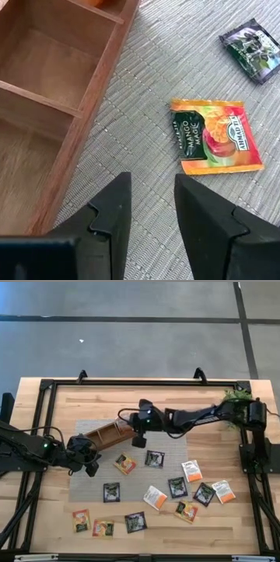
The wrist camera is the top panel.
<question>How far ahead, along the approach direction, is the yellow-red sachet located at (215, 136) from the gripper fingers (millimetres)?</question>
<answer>97 millimetres</answer>
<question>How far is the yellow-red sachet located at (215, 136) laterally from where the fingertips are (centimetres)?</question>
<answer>Right by 5.4 centimetres</answer>
